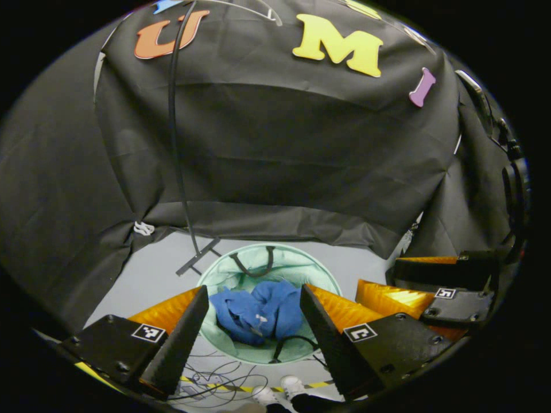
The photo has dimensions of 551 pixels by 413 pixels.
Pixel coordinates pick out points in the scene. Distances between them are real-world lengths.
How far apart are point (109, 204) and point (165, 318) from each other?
90.1cm

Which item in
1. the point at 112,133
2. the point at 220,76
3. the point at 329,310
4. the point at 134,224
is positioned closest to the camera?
the point at 329,310

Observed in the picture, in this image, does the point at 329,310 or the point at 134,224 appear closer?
the point at 329,310

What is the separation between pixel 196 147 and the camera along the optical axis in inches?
23.11

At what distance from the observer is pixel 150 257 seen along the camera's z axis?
77.6 cm

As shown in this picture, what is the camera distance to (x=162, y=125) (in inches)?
20.51

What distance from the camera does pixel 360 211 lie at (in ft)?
2.77

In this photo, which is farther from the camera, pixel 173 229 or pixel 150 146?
pixel 173 229

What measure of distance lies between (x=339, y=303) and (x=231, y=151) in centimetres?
61.7

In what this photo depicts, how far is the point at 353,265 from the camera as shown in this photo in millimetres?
851

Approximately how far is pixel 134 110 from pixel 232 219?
0.71 meters

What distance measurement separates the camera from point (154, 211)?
0.84m

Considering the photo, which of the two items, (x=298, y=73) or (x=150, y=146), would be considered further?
(x=150, y=146)

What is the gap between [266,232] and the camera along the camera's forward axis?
0.85 m

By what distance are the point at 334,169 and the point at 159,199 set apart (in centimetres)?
84.8

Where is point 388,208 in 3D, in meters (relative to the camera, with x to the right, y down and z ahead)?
(0.577, 0.009, 0.810)

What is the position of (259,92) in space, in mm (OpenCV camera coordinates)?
(-38, -399, 463)

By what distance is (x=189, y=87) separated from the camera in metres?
0.42

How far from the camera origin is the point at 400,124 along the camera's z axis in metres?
0.53

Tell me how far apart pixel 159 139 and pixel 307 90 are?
572 millimetres

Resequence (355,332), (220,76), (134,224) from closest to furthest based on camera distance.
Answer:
(355,332) < (220,76) < (134,224)

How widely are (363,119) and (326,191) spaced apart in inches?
14.34

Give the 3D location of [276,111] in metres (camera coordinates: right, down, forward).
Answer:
(0.012, -0.342, 0.512)
